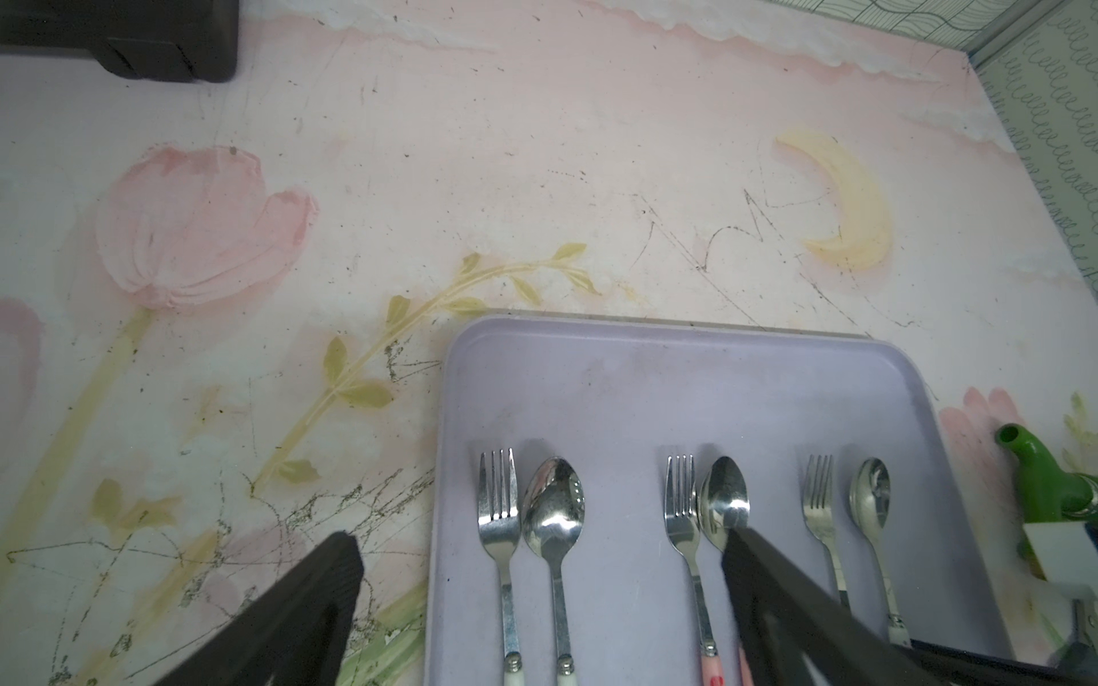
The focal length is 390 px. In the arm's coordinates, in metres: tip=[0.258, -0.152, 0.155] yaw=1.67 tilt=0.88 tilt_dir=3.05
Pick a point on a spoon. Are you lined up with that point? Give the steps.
Spoon: pixel (555, 491)
Where the gripper would land if lowered vertically: (489, 525)
Offset right in the image ≈ 0.033 m
Offset up in the image ≈ 0.016 m
Image right, in the arm's axes = (cos(yaw), sin(yaw)) = (cos(1.67), sin(1.67)) = (-0.099, 0.995)
Image up, in the arm's axes = (-sin(yaw), cos(yaw)) = (-0.995, -0.099)
Move = offset right × image right + offset up × image up = 0.033 × (-0.099, 0.995) + 0.016 × (-0.995, -0.099) = (-0.019, 0.031) m
New position = tip + move = (0.258, -0.152) + (-0.019, 0.031) = (0.239, -0.121) m
Length of the move = √((-0.019)² + 0.031²) = 0.036 m
Lined up (within 0.02 m)? 0.036 ≥ 0.02, so no
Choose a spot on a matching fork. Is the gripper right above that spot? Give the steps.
Matching fork: pixel (497, 489)
Where the gripper would land if lowered vertically: (489, 525)
Offset right in the image ≈ 0.004 m
Offset up in the image ≈ 0.018 m
Image right, in the arm's axes = (cos(yaw), sin(yaw)) = (cos(1.67), sin(1.67)) = (-0.099, 0.995)
Image up, in the arm's axes = (-sin(yaw), cos(yaw)) = (-0.995, -0.099)
Move = offset right × image right + offset up × image up = 0.004 × (-0.099, 0.995) + 0.018 × (-0.995, -0.099) = (-0.018, 0.002) m
New position = tip + move = (0.258, -0.152) + (-0.018, 0.002) = (0.240, -0.150) m
Length of the move = √((-0.018)² + 0.002²) = 0.018 m
Lined up (within 0.02 m)? 0.018 < 0.02, so yes
